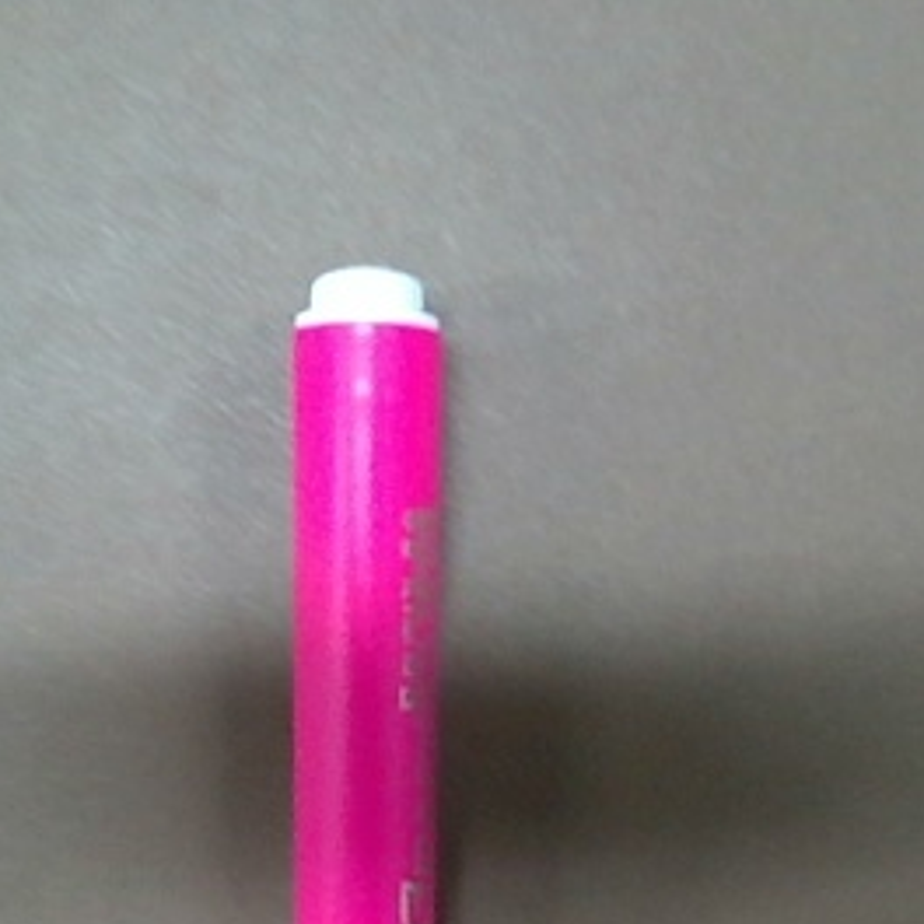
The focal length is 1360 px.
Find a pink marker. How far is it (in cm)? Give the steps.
Pixel: (369, 344)
Edge pixels: (295, 727), (432, 727)
Size in pixels = 432 − 295 = 137 px
Physical size ≈ 1.4 cm
Distance = focal length × physical size ÷ size in pixels = 1360 × 1.4 ÷ 137 = 13.9 cm
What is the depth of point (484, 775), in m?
0.156
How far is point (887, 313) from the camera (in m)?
0.148
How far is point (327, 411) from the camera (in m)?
0.130
